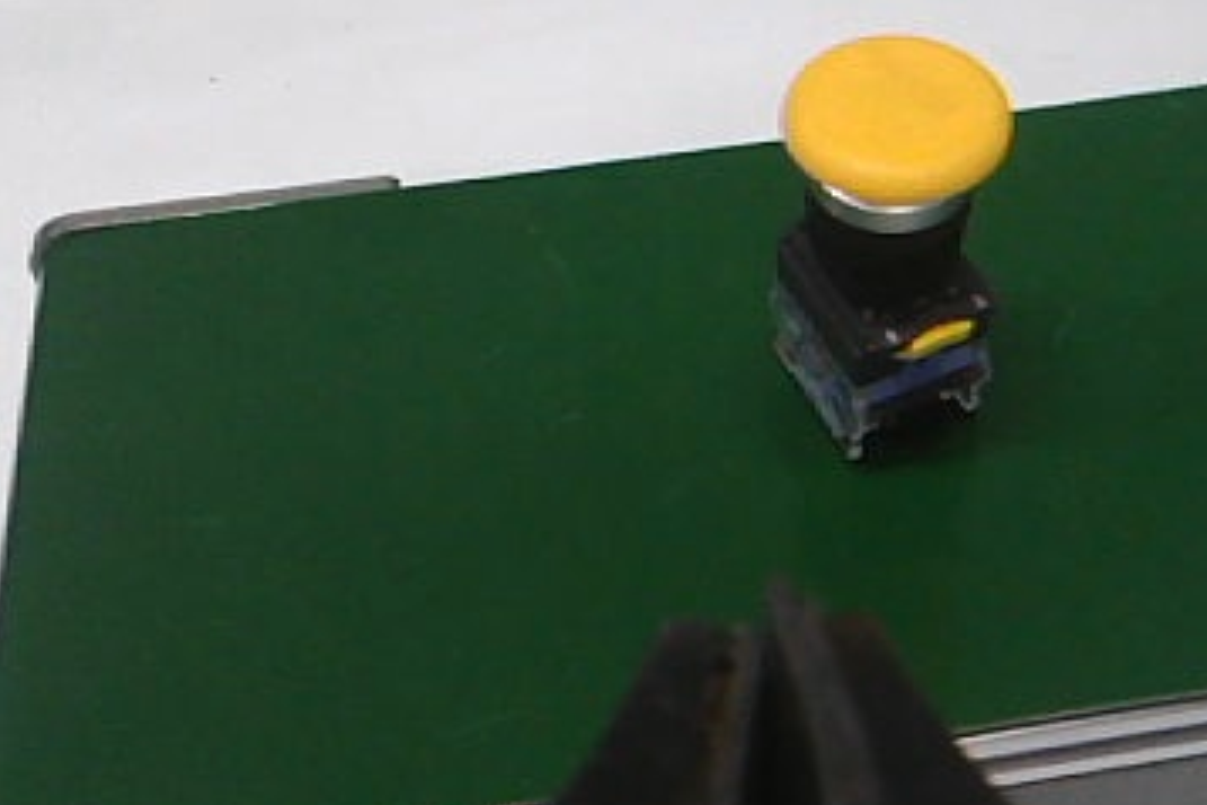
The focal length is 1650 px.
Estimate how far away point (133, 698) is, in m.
0.291
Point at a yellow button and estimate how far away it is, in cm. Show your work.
Position in the image: (897, 120)
Endpoints: (786, 121), (1012, 121)
Size in the image = 1012 - 786 = 226 px
Actual size ≈ 3.6 cm
Distance from the camera = focal length * actual size / size in the image = 1650 * 3.6 / 226 = 26.3 cm
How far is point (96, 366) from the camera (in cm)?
33.8
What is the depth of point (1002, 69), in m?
0.489
